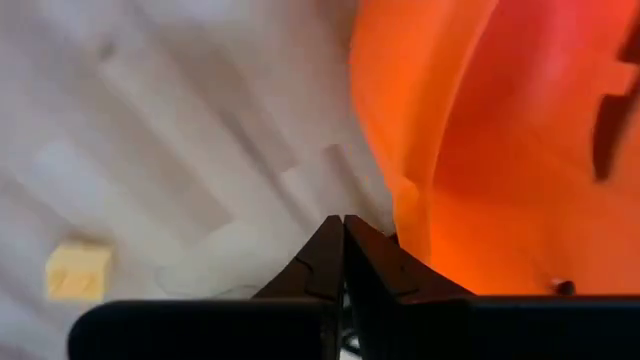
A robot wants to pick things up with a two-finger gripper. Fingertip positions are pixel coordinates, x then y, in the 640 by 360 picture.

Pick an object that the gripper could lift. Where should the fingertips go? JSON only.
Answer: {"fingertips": [[41, 258], [132, 267]]}

